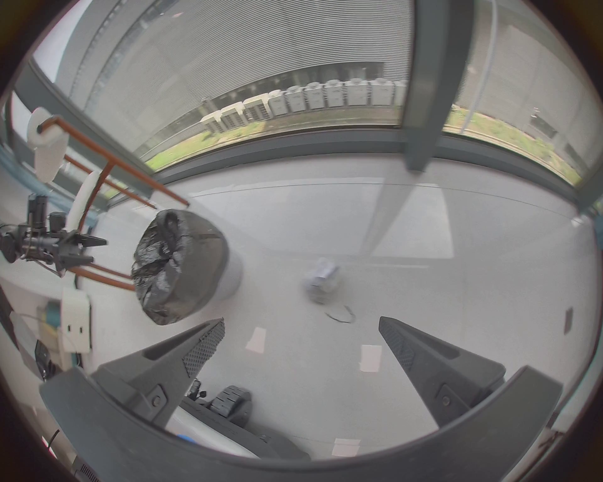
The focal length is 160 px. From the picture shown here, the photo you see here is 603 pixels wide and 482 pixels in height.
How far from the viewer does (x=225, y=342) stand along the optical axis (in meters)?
0.431

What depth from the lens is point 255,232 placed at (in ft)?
1.699

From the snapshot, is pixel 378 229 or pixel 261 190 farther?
pixel 261 190

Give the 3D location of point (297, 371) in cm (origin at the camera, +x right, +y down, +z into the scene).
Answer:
(-0.7, 34.4, 36.0)

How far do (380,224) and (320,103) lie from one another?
16.73 inches

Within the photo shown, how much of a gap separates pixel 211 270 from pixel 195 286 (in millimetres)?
49

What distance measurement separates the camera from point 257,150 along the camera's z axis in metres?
0.567

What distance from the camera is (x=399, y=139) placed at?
42.7cm

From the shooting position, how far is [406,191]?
43.0 centimetres

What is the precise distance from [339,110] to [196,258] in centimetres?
58.8

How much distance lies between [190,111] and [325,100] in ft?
1.645

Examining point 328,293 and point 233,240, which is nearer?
point 328,293

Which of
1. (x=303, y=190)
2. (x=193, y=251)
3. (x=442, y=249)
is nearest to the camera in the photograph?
(x=193, y=251)

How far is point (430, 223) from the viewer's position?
0.386m

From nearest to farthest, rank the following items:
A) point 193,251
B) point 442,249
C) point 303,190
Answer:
point 193,251 → point 442,249 → point 303,190

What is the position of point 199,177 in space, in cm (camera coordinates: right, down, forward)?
(-51.1, -32.4, 70.9)

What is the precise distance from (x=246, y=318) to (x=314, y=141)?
61.1 centimetres

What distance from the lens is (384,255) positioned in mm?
397

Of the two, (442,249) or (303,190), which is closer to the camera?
(442,249)

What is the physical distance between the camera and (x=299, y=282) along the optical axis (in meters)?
0.434

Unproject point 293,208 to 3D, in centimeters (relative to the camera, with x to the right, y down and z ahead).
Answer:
(-2.3, -10.3, 50.9)

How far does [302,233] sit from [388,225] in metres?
0.245

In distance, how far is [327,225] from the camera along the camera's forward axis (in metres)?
0.464
